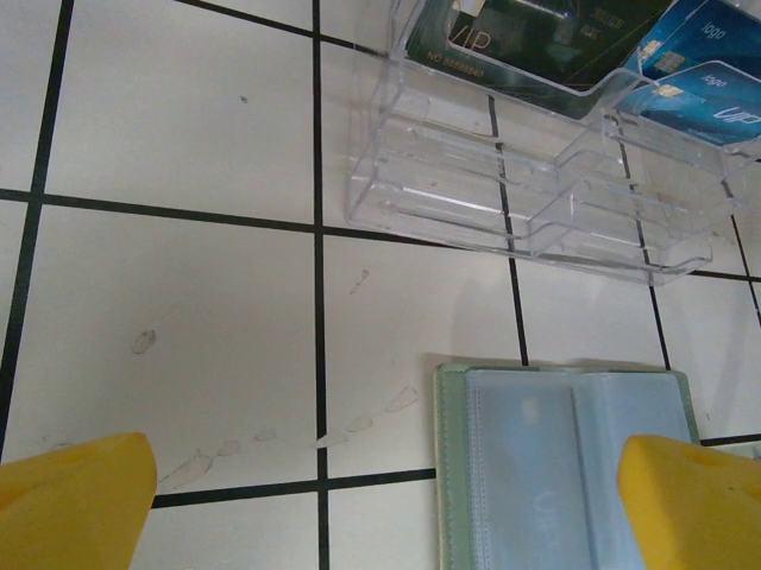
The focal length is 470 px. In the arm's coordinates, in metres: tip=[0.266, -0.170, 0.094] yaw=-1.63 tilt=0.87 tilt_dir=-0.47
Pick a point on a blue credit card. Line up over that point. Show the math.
Blue credit card: at (709, 101)
Where the gripper would land: (282, 451)
Error right in the image ≈ 0.174 m
Error up in the image ≈ 0.155 m
Image right, in the arm's axes = (cos(yaw), sin(yaw)) = (cos(-1.63), sin(-1.63)) = (-0.059, -0.998)
Image up, in the arm's axes = (-sin(yaw), cos(yaw)) = (0.998, -0.059)
Move = error right × image right + error up × image up = 0.174 × (-0.059, -0.998) + 0.155 × (0.998, -0.059) = (0.144, -0.183) m
Target = tip + move = (0.266, -0.170) + (0.144, -0.183) = (0.410, -0.353) m
Distance to move = √(0.144² + (-0.183)²) = 0.233 m
Lined up to begin with (within 0.02 m)? 0.233 ≥ 0.02, so no
